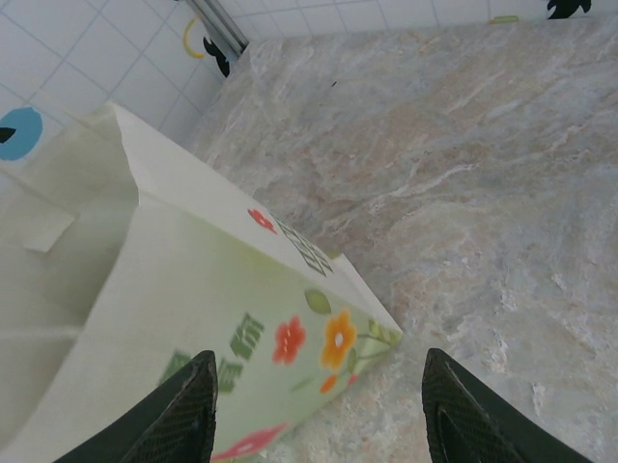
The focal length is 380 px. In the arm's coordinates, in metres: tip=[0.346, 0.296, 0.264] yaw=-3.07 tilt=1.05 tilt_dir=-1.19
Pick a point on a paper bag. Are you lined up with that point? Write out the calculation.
Paper bag: at (172, 269)
Spot straight below the gripper: (478, 421)
Offset right in the image ≈ -0.071 m
Offset up in the image ≈ 0.045 m
Image right, in the arm's axes = (cos(yaw), sin(yaw)) = (cos(-3.07), sin(-3.07)) = (-0.997, -0.072)
Image up, in the arm's axes = (-sin(yaw), cos(yaw)) = (0.072, -0.997)
Move = offset right × image right + offset up × image up = -0.071 × (-0.997, -0.072) + 0.045 × (0.072, -0.997) = (0.074, -0.040) m
Goal = tip + move = (0.346, 0.296) + (0.074, -0.040) = (0.420, 0.256) m
Distance to move = √(0.074² + (-0.040)²) = 0.084 m
Lined up (within 0.02 m)? 0.084 ≥ 0.02, so no
